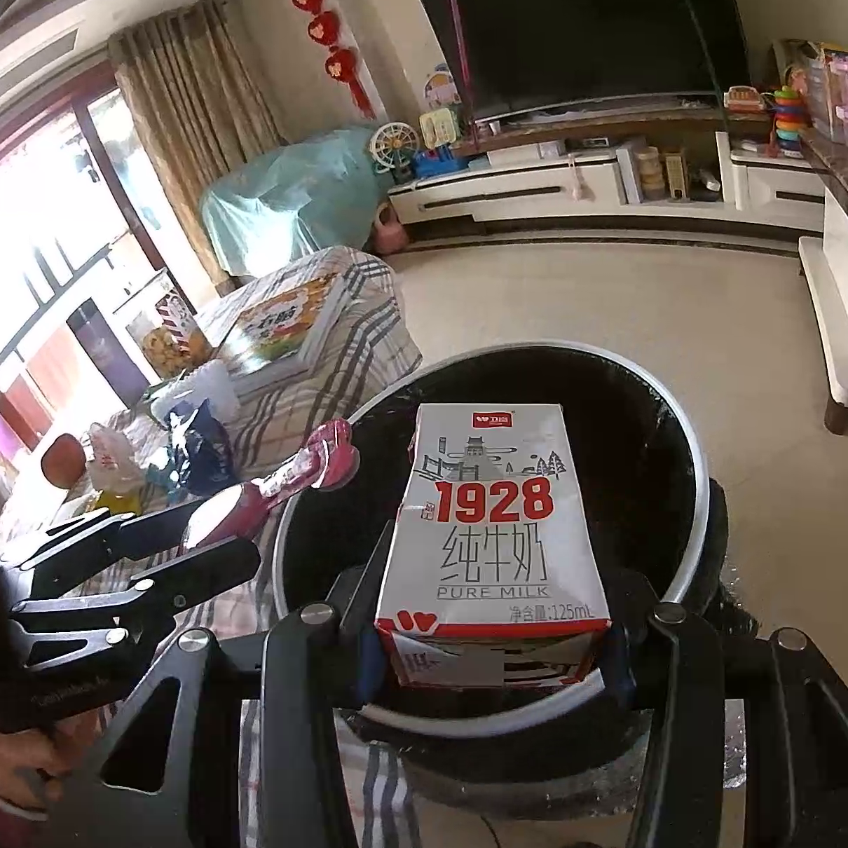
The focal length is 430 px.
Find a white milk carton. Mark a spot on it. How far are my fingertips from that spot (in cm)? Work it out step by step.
Where the fingertips would meet: at (489, 539), depth ≈ 12.9 cm
White milk carton: at (493, 595), depth ≈ 8.2 cm
Ahead = object depth − fingertip depth = 8.2 − 12.9 = -4.7 cm
Right of the fingertips ≈ 0.0 cm
Down from the fingertips ≈ -0.1 cm
Distance = √(ahead² + right² + down²) = √((-4.7)² + 0.0² + (-0.1)²) = 4.7 cm
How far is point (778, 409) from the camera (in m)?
0.74
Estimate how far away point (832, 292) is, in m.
0.74
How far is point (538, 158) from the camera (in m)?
1.45
